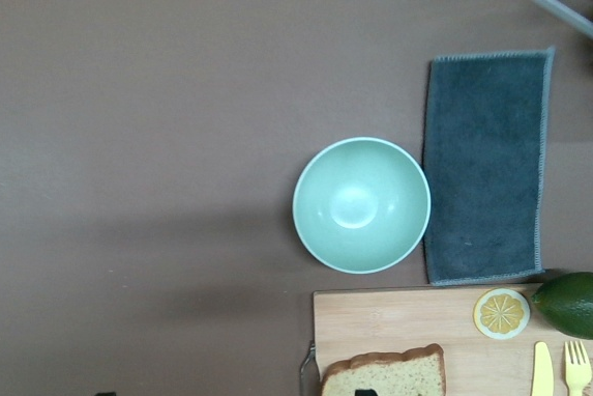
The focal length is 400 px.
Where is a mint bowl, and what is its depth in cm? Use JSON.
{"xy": [361, 192], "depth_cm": 42.8}
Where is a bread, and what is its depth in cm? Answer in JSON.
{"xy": [408, 380], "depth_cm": 44.4}
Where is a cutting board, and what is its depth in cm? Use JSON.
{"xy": [487, 370], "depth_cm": 45.3}
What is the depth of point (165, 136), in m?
0.446
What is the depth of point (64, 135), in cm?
45.4
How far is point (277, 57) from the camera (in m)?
0.423
